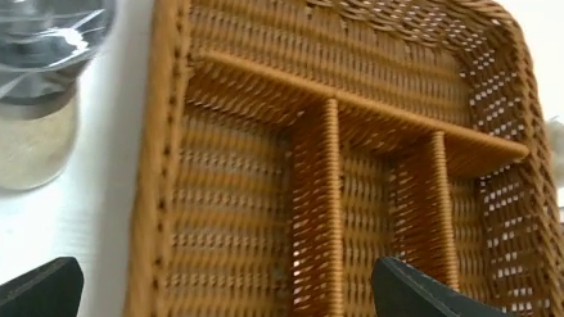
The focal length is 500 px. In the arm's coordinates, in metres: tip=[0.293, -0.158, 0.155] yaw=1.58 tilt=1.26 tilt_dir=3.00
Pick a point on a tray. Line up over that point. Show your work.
Tray: pixel (343, 116)
Spot straight below the gripper: (150, 307)
Gap right in the image ~ 0.117 m
Gap up in the image ~ 0.128 m
Image right, in the arm's axes = (cos(yaw), sin(yaw)) = (cos(1.58), sin(1.58)) = (-0.009, 1.000)
Image up, in the arm's axes = (-sin(yaw), cos(yaw)) = (-1.000, -0.009)
Move = gap right * image right + gap up * image up = 0.117 * (-0.009, 1.000) + 0.128 * (-1.000, -0.009) = (-0.129, 0.116) m
Goal = tip + move = (0.293, -0.158) + (-0.129, 0.116) = (0.164, -0.042) m
Length of the move = sqrt((-0.129)**2 + 0.116**2) = 0.173 m
Lined up before the move (within 0.02 m)? 0.173 >= 0.02, so no
